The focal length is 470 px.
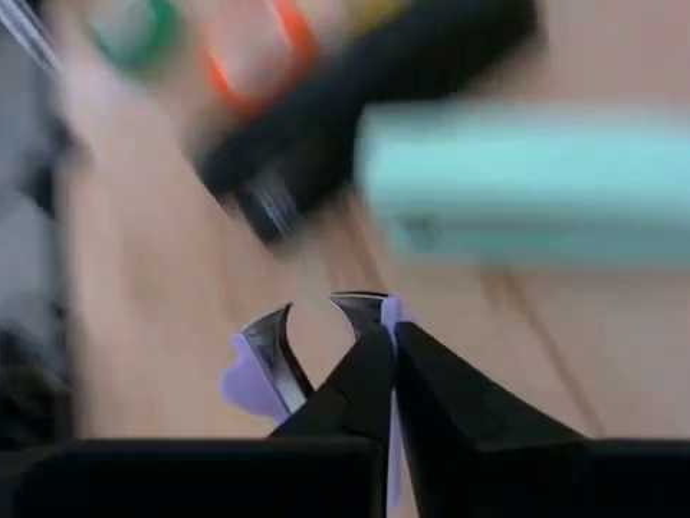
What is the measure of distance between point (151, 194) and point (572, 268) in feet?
0.789

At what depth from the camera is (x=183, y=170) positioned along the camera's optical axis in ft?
0.927

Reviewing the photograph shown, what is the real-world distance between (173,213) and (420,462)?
23.5 centimetres

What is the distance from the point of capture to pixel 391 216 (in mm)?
150

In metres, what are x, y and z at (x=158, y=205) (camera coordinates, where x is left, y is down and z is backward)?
(0.114, -0.033, -0.283)

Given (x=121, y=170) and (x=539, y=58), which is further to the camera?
(x=121, y=170)

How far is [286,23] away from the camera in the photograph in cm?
24.3

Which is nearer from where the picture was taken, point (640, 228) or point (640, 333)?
point (640, 228)

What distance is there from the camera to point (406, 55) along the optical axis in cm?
17.4

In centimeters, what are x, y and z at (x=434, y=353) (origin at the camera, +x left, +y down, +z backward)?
(-1.7, 1.7, -8.6)

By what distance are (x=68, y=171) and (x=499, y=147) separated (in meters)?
0.316

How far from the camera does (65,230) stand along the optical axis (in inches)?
12.60

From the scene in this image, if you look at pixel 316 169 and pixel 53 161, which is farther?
pixel 53 161

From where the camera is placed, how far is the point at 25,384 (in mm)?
235

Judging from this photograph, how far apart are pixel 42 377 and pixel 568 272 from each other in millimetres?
267

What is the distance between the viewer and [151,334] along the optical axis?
0.252 m

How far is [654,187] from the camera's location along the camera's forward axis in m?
0.128

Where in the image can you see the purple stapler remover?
[259,369]
